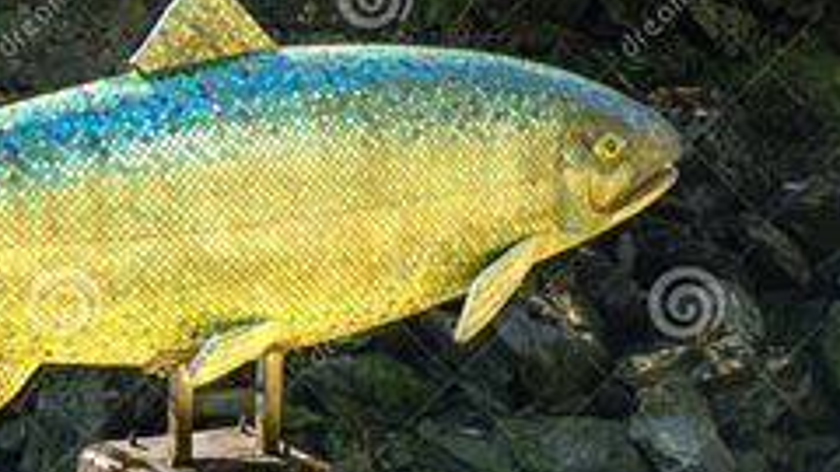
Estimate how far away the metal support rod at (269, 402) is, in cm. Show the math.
Opposite edges: (270, 351), (267, 454)
Actual size ~ 28.6 cm
Size in pixels = sqrt((270 - 267)**2 + (454 - 351)**2) = 103 px
Focal length ~ 2440 px
Distance from the camera = focal length * actual size / size in pixels = 2440 * 28.6 / 103 = 677.5 cm
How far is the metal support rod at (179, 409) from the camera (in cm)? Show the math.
Opposite edges: (181, 364), (180, 467)
Actual size ~ 28.1 cm
Size in pixels = sqrt((181 - 180)**2 + (467 - 364)**2) = 103 px
Distance from the camera = focal length * actual size / size in pixels = 2440 * 28.1 / 103 = 665.7 cm
